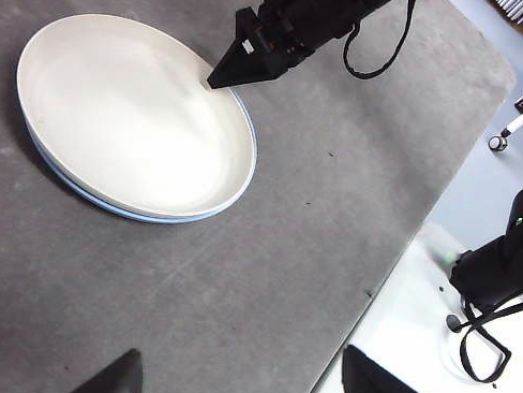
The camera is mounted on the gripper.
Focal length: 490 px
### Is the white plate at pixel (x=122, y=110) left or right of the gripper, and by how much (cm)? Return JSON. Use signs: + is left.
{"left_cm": 10.9}

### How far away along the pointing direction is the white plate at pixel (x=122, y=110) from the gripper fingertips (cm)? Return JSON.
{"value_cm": 34.2}

